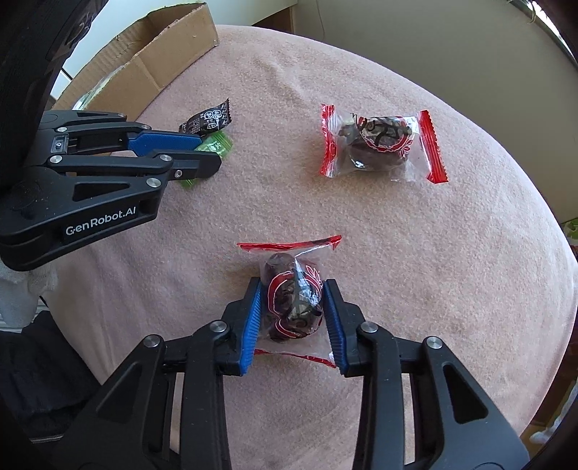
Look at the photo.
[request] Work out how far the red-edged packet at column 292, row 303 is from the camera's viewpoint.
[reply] 9.4 cm, roughly.
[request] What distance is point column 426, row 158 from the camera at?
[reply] Close to 11.7 cm.
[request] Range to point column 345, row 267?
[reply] Approximately 12.8 cm.
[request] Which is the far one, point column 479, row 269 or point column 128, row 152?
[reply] point column 128, row 152
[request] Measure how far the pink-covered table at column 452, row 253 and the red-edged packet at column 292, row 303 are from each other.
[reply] Estimated: 11.5 cm.
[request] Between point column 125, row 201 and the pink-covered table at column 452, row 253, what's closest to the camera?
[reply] That would be point column 125, row 201.
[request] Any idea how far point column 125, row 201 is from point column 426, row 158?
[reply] approx 16.1 cm
